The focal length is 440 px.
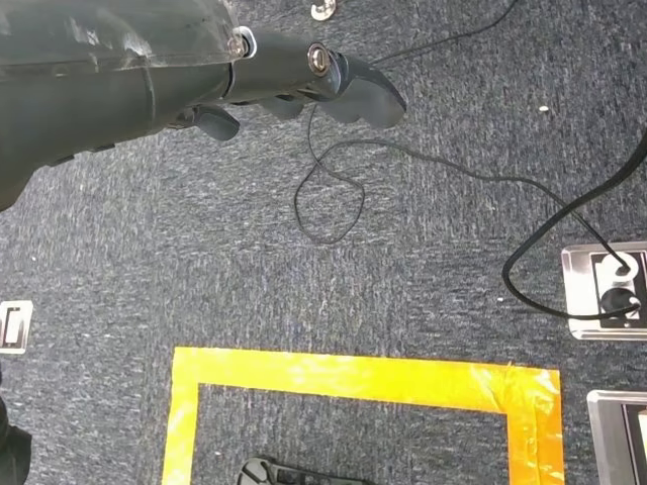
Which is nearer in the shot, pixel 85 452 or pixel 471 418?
pixel 471 418

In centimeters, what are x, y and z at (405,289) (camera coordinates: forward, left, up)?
(59.2, -10.9, -6.3)

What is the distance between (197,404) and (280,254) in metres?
0.27

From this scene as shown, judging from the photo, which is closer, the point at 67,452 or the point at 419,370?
the point at 419,370

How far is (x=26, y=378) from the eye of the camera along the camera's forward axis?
83.1 centimetres

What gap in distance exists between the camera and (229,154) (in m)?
0.75

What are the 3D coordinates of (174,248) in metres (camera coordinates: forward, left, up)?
(0.757, 0.265, -0.010)

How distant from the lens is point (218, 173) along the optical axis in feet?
2.47

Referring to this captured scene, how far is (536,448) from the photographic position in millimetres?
505

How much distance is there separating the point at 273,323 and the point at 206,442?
0.21 m

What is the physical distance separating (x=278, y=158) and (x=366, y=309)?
0.29 m

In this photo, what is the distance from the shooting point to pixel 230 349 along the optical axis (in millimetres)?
674

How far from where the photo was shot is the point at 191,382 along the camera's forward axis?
0.69 meters

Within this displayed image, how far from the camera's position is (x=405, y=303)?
588 millimetres

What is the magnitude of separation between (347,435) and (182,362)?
296 mm

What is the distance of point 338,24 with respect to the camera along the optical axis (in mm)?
725

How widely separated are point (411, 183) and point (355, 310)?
0.638 feet

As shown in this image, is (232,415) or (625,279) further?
(232,415)

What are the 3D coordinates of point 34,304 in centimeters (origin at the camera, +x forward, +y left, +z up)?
(86.6, 60.5, -13.1)

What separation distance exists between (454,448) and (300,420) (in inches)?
7.96

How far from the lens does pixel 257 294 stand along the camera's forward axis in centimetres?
67.5
